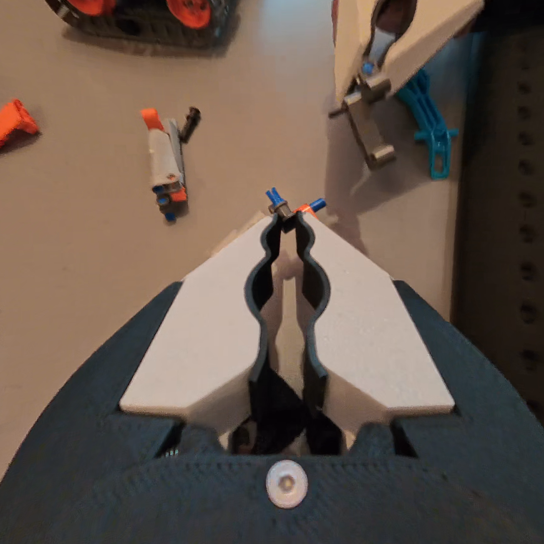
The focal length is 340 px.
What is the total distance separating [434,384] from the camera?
0.07 metres

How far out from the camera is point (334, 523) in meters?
0.05

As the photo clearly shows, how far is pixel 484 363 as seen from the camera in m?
0.07

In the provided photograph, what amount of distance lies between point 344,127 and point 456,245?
106mm

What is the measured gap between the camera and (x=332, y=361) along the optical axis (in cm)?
7.3

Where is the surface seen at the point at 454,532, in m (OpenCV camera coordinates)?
(0.025, 0.034, 0.045)

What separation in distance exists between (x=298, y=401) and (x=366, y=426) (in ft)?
0.32

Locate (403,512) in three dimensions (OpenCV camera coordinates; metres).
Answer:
(0.019, 0.033, 0.048)

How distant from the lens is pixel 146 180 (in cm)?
20.8

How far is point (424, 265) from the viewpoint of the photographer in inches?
7.21

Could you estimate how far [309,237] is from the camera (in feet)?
0.38

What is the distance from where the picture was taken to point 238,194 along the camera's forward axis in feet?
0.67

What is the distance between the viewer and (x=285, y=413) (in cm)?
14.9

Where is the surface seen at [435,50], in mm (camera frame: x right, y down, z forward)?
(69, -93, 131)
